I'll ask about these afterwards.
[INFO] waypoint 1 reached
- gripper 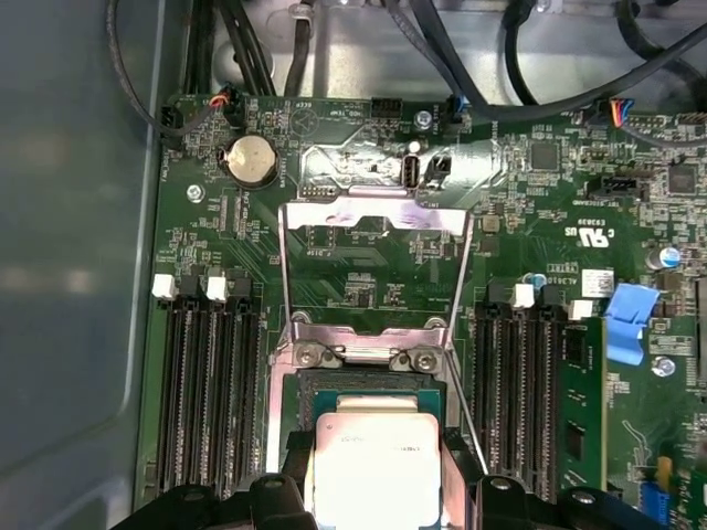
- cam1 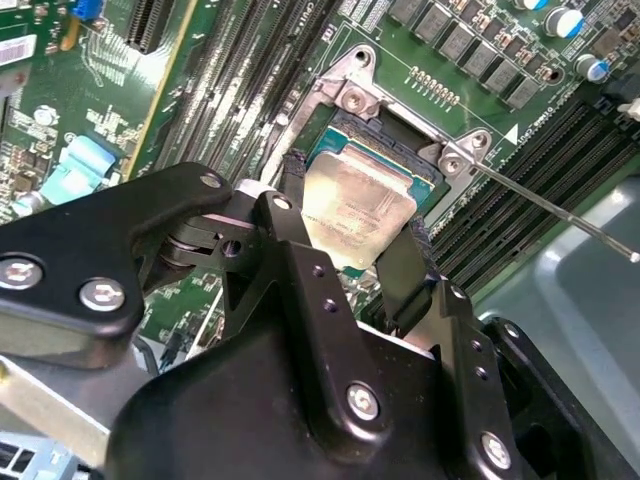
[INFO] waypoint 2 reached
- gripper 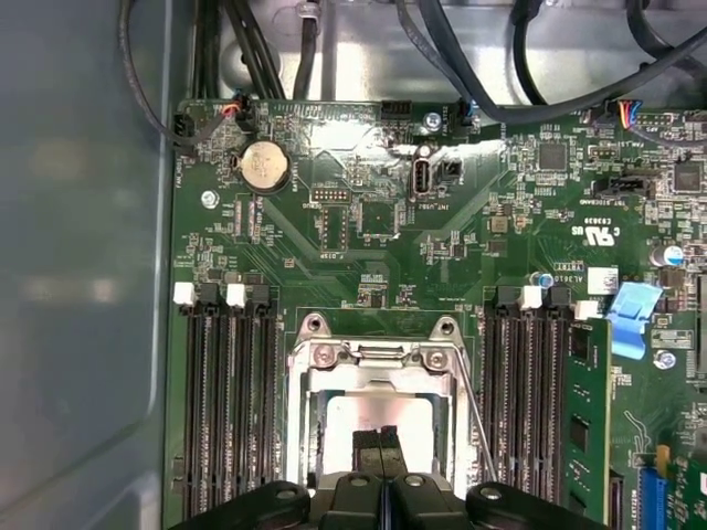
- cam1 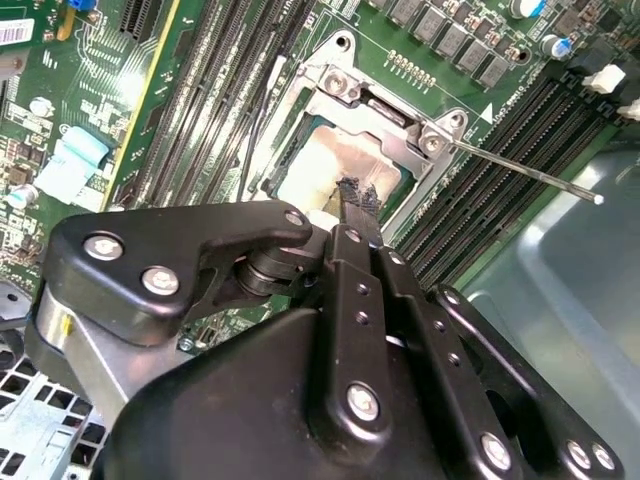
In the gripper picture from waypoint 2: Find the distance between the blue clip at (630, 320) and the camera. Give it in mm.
181 mm
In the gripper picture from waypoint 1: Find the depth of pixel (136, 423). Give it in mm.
174 mm
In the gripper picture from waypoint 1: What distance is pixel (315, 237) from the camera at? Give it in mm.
182 mm
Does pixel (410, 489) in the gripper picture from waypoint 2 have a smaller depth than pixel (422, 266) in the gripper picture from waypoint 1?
yes
